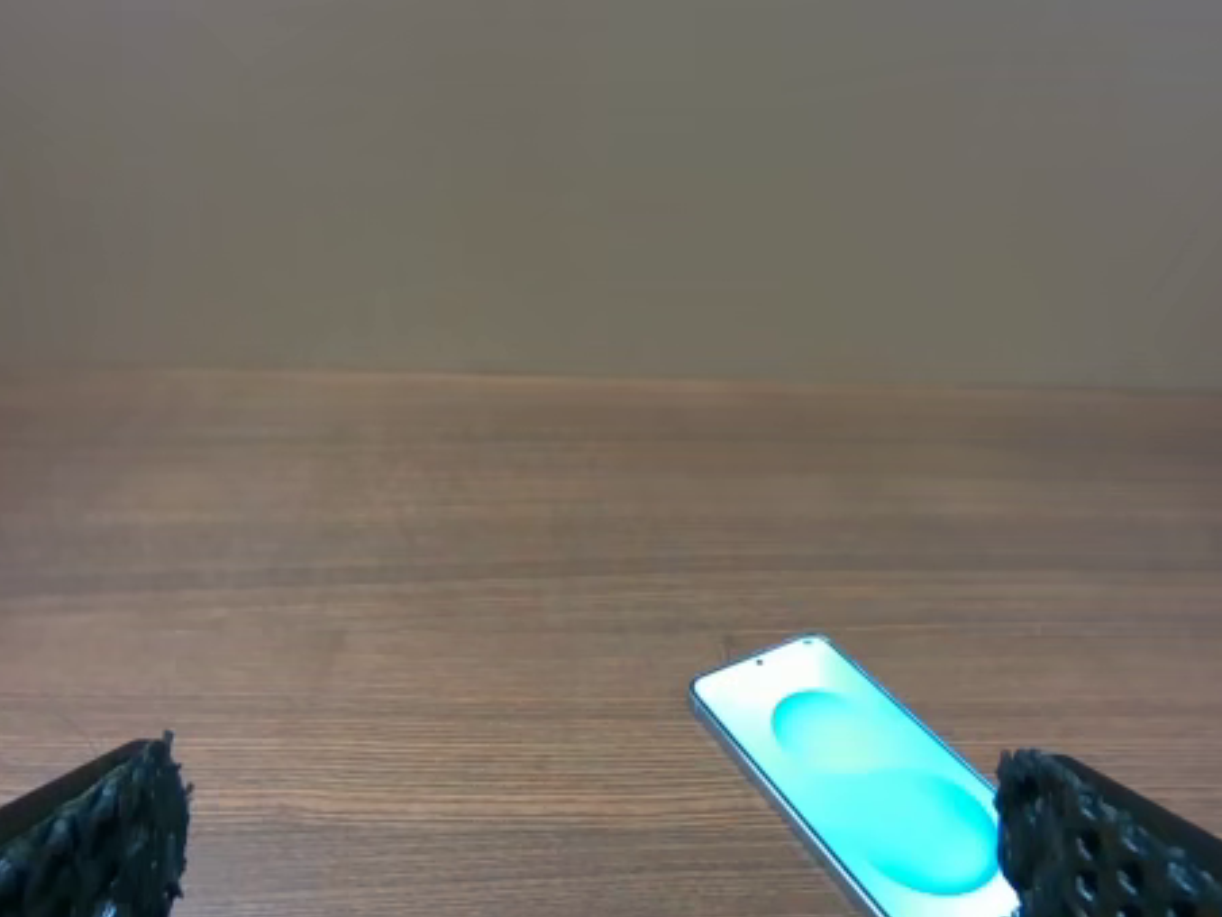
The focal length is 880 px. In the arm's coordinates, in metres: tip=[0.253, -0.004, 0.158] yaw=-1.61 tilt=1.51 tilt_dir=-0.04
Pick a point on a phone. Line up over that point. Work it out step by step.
Phone: pixel (882, 796)
Going straight down, the gripper lands: below the picture
Offset right in the picture ~ 0.102 m
Offset up in the picture ~ 0.147 m
Picture right, in the arm's axes = (cos(yaw), sin(yaw)) = (cos(-1.61), sin(-1.61)) = (-0.039, -0.999)
Picture up, in the arm's axes = (-sin(yaw), cos(yaw)) = (0.999, -0.039)
Move = offset right * picture right + offset up * picture up = 0.102 * (-0.039, -0.999) + 0.147 * (0.999, -0.039) = (0.143, -0.108) m
New position = tip + move = (0.253, -0.004) + (0.143, -0.108) = (0.396, -0.112) m
Distance to move = sqrt(0.143**2 + (-0.108)**2) = 0.179 m
Lined up to begin with (within 0.02 m)? 0.179 >= 0.02, so no
